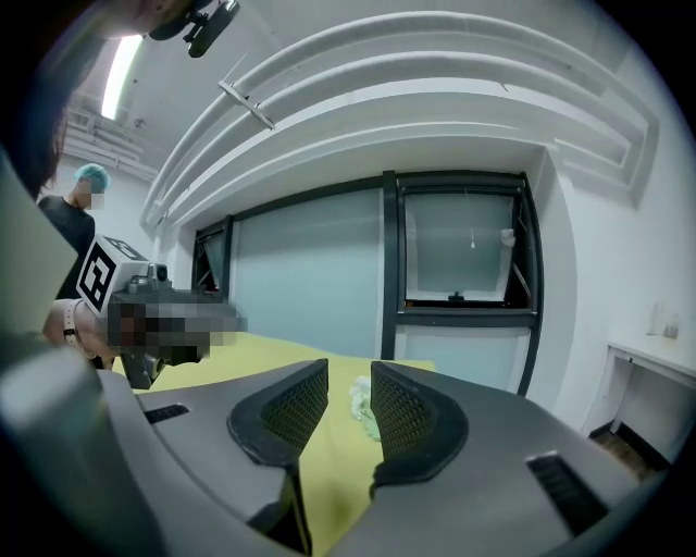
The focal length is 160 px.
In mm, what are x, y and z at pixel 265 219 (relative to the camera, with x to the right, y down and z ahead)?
(-748, -533, 1331)

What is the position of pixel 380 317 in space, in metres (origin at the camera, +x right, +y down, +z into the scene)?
(0.191, 0.241, 0.998)

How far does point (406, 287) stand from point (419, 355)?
42.5cm

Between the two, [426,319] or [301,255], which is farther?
[301,255]

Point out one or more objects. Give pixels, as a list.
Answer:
- flowers (361, 408)

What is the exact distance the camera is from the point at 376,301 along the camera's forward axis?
1012 millimetres

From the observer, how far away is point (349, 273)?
107.3 cm

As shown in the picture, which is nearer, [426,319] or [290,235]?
[426,319]

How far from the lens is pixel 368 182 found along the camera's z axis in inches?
39.10

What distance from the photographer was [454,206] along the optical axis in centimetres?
92.1

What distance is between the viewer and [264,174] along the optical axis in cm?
93.6

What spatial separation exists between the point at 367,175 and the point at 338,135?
30.4cm

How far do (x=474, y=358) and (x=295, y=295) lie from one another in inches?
50.05

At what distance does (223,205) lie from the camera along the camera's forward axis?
121.0 centimetres

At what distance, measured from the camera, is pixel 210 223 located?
5.063 feet

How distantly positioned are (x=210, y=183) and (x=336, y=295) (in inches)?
59.63

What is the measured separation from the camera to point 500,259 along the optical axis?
0.882 m

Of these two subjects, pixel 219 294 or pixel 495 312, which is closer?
pixel 495 312
